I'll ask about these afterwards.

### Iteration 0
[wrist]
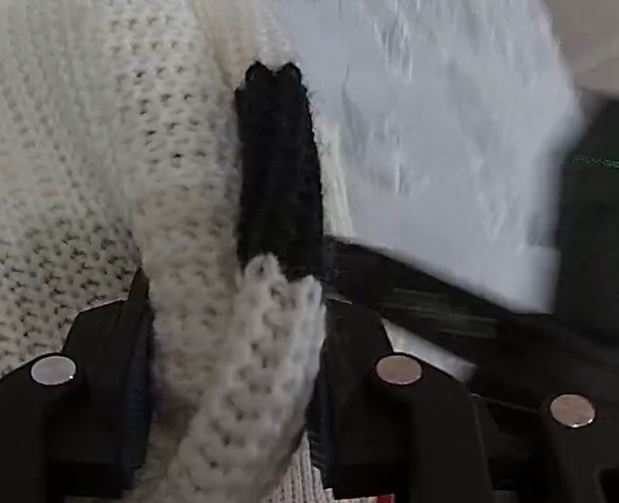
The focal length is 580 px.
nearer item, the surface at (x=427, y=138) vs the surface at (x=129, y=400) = The surface at (x=129, y=400).

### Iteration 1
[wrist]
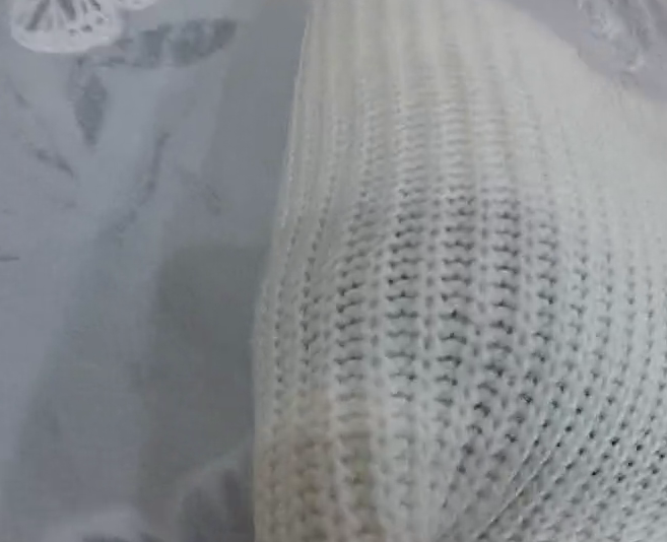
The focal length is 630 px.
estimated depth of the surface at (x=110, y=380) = 15.2 cm.
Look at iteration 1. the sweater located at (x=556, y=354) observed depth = 13.5 cm.
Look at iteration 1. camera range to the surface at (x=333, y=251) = 14.4 cm.
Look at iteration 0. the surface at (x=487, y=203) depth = 58.2 cm.
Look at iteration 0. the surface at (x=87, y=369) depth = 8.5 cm.
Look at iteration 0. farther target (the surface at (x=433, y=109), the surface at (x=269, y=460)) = The surface at (x=433, y=109).
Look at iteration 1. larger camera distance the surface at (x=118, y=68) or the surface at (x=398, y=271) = The surface at (x=118, y=68).
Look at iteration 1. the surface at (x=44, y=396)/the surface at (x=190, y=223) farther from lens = The surface at (x=190, y=223).
